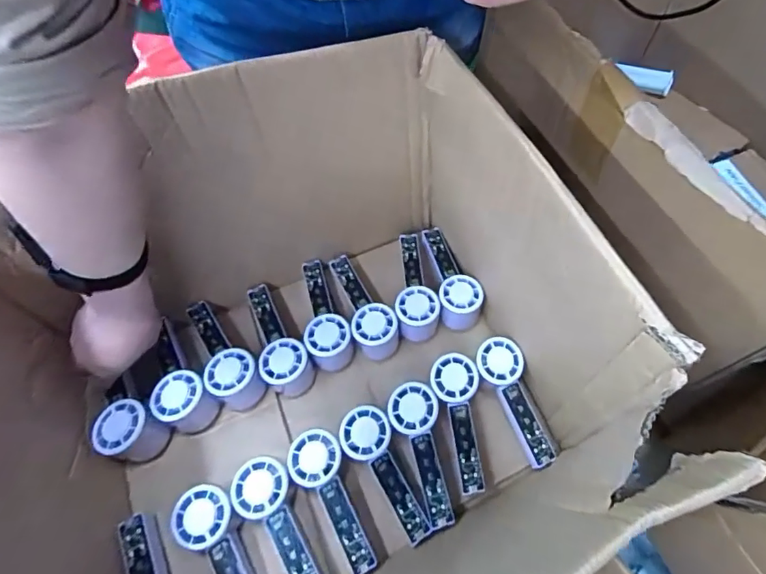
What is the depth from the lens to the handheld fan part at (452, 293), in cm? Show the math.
Opposite edges: (438, 228), (464, 330)
Real span across the view ≈ 14.8 cm
Apparent span = √((464 − 438)² + (330 − 228)²) = 105 px
Focal length ≈ 480 px
Distance = focal length × real span ÷ apparent span = 480 × 14.8 ÷ 105 = 67.7 cm
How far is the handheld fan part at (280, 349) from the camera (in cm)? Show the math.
Opposite edges: (248, 289), (299, 395)
Real span across the view ≈ 15.0 cm
Apparent span = √((299 − 248)² + (395 − 289)²) = 118 px
Distance = focal length × real span ÷ apparent span = 480 × 15.0 ÷ 118 = 61.0 cm
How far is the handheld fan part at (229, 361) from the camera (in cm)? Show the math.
Opposite edges: (187, 309), (262, 398)
Real span across the view ≈ 14.5 cm
Apparent span = √((262 − 187)² + (398 − 309)²) = 116 px
Distance = focal length × real span ÷ apparent span = 480 × 14.5 ÷ 116 = 60.0 cm
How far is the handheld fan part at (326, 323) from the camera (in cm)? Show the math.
Opposite edges: (303, 264), (346, 366)
Real span across the view ≈ 14.8 cm
Apparent span = √((346 − 303)² + (366 − 264)²) = 111 px
Distance = focal length × real span ÷ apparent span = 480 × 14.8 ÷ 111 = 64.0 cm
